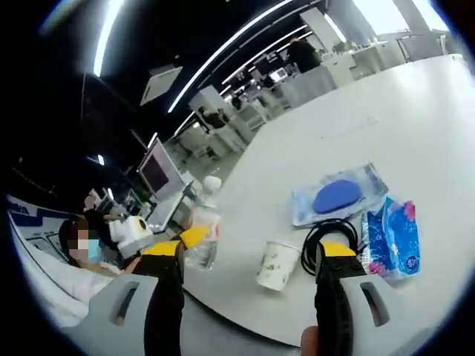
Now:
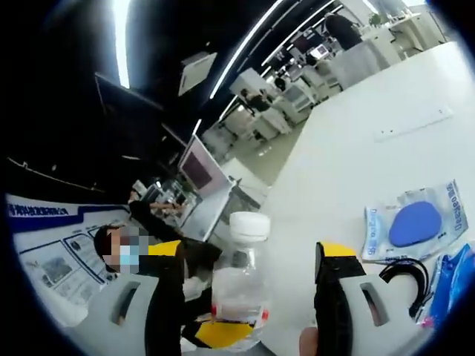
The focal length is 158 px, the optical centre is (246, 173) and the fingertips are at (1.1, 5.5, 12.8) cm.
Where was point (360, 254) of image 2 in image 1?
[291, 224]
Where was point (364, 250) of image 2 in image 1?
[292, 219]
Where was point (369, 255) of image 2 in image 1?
[298, 222]
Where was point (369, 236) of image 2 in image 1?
[297, 210]
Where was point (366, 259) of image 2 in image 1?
[295, 225]
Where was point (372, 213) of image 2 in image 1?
[298, 193]
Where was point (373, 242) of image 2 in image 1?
[300, 213]
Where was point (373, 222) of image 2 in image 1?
[299, 199]
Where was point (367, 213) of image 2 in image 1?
[293, 194]
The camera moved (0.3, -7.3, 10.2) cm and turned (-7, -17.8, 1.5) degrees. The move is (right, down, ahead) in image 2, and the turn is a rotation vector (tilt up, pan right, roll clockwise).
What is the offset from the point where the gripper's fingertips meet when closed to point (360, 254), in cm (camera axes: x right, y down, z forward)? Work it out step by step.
In image 1: (291, 224)
Lens distortion: too large to triangulate
Depth: about 20.2 cm
Right of the camera: about 20.8 cm
Down from the camera: about 14.8 cm
Offset = (right, down, depth) - fingertips = (20.8, 14.8, 20.2) - (1.1, 5.5, 12.8) = (19.7, 9.3, 7.4) cm
Between the fingers? no
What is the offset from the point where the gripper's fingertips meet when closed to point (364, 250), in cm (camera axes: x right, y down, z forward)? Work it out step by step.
In image 1: (292, 219)
Lens distortion: too large to triangulate
Depth: about 18.8 cm
Right of the camera: about 20.1 cm
Down from the camera: about 13.2 cm
Offset = (right, down, depth) - fingertips = (20.1, 13.2, 18.8) - (1.1, 5.5, 12.8) = (19.0, 7.7, 6.0) cm
Between the fingers? no
